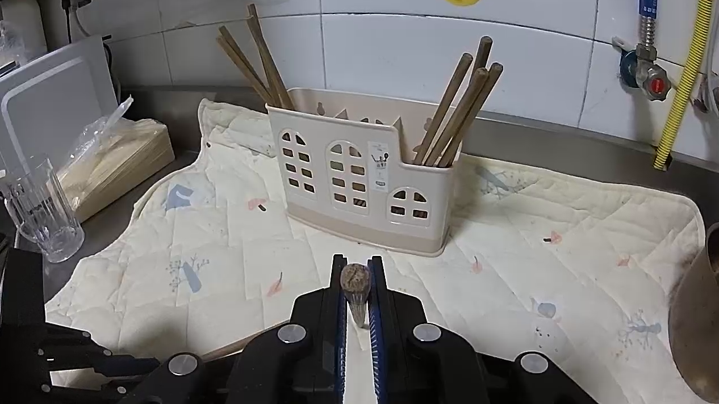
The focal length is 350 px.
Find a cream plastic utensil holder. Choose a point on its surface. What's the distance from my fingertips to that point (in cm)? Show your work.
Where the fingertips would meet: pixel (355, 275), depth ~ 12.9 cm
Cream plastic utensil holder: pixel (342, 150), depth ~ 32.4 cm
Forward = object depth - fingertip depth = 32.4 - 12.9 = 19.5 cm
Right of the fingertips ~ -1.1 cm
Down from the fingertips ~ -6.3 cm
Total distance = sqrt(forward**2 + right**2 + down**2) = sqrt(19.5**2 + (-1.1)**2 + (-6.3)**2) = 20.5 cm
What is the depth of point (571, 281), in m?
0.301
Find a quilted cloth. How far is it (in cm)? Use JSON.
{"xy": [566, 268], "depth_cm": 31.8}
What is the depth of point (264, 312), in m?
0.300
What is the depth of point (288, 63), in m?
0.467
